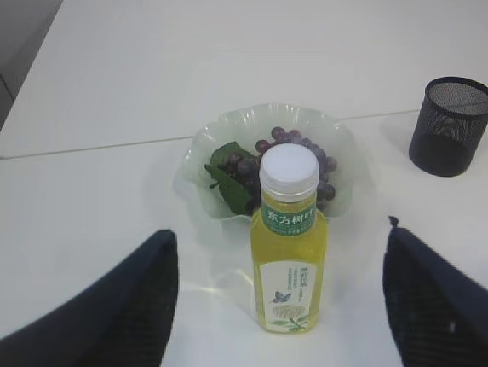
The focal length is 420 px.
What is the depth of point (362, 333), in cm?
40.1
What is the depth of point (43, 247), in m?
0.477
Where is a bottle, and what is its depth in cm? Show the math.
Location: (288, 225)
Edge pixels: (251, 238), (326, 238)
Apparent span = 326 - 251 = 75 px
Physical span ≈ 5.8 cm
Depth = focal length * physical span / apparent span = 420 * 5.8 / 75 = 32.5 cm
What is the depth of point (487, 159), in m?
0.571
